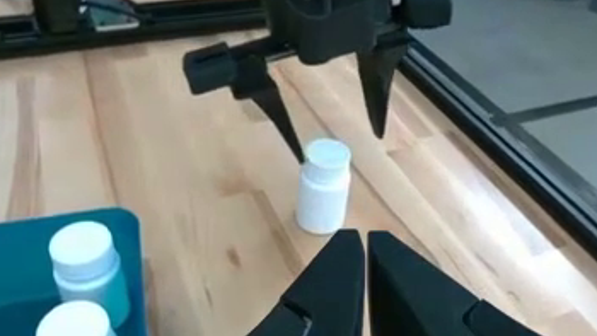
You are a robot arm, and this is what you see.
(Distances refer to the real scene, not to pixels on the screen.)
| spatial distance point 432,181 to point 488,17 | 270.4 cm. |
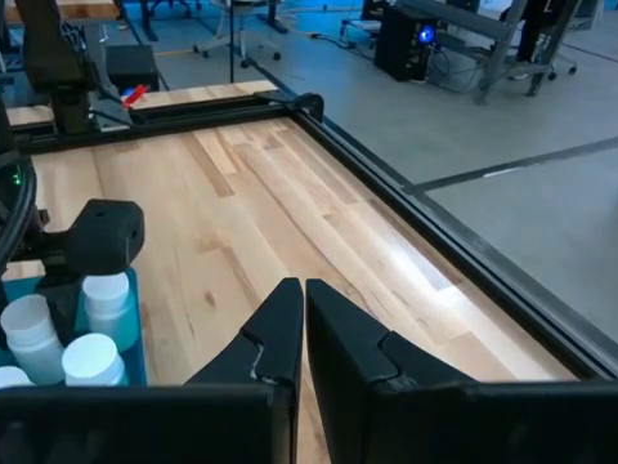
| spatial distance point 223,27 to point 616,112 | 355.5 cm. |
